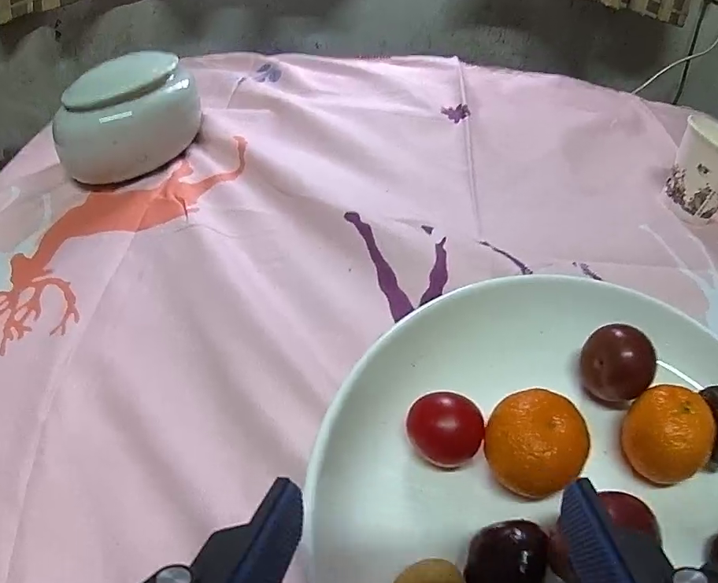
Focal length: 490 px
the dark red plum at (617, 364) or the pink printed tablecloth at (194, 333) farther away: the pink printed tablecloth
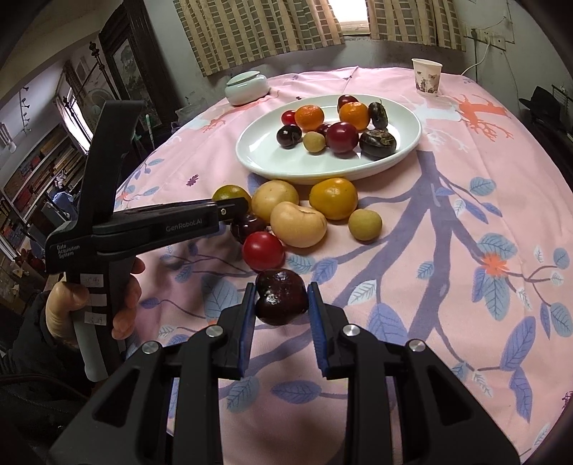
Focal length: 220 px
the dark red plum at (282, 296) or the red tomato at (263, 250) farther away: the red tomato
